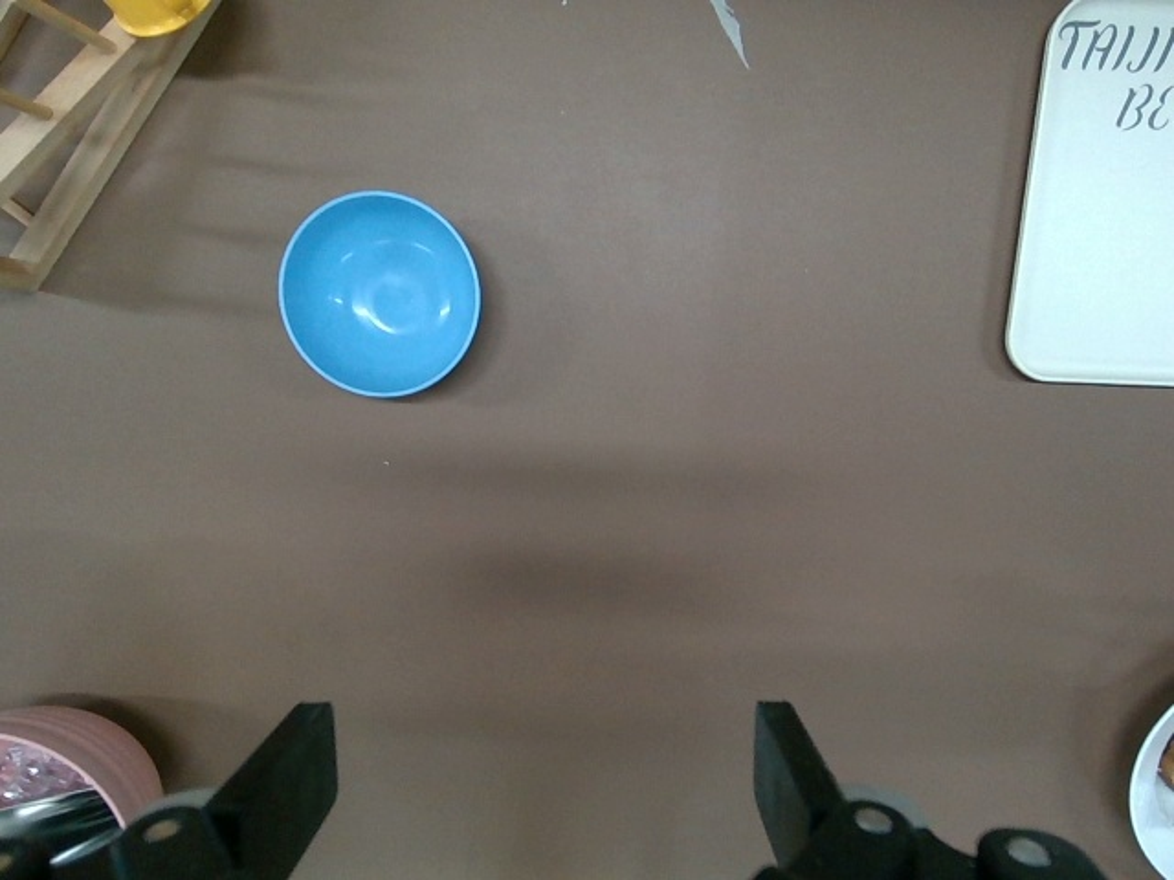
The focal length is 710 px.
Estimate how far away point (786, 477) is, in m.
0.54
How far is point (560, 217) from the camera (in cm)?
51.1
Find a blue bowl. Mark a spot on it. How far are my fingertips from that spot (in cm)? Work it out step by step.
Where the fingertips would meet: pixel (548, 716), depth ≈ 16.4 cm
Blue bowl: pixel (376, 285), depth ≈ 50.8 cm
Ahead = object depth - fingertip depth = 50.8 - 16.4 = 34.4 cm
Right of the fingertips ≈ -14.4 cm
Down from the fingertips ≈ -17.9 cm
Distance = √(ahead² + right² + down²) = √(34.4² + (-14.4)² + (-17.9)²) = 41.4 cm
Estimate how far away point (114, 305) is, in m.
0.52
